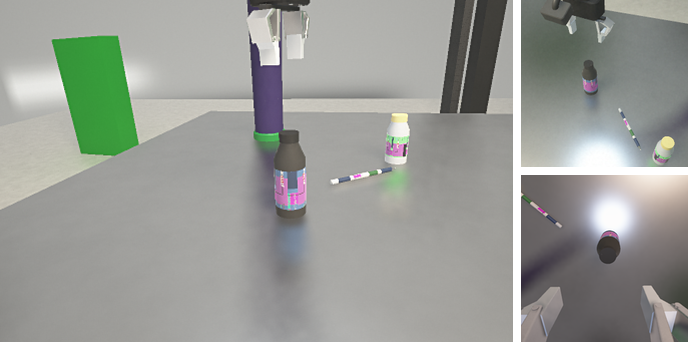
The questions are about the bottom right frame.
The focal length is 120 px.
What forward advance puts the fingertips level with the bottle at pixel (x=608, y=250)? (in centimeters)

9.9 cm.

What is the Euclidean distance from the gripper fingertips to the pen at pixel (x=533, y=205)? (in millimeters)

294 mm.

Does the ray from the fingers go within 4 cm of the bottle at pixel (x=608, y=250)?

Yes.

